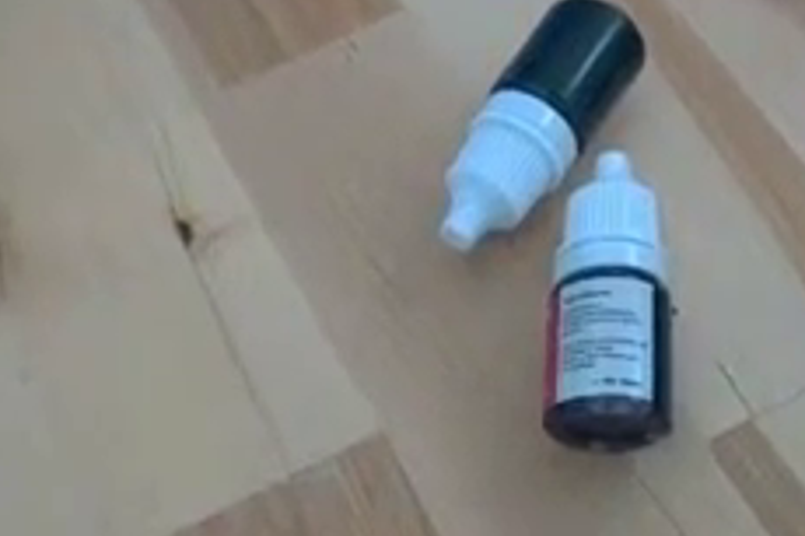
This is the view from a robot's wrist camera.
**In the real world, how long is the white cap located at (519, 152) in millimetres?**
Approx. 26 millimeters

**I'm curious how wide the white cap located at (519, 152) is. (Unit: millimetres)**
Approx. 15 millimeters

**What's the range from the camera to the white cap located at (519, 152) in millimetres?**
Approx. 181 millimeters

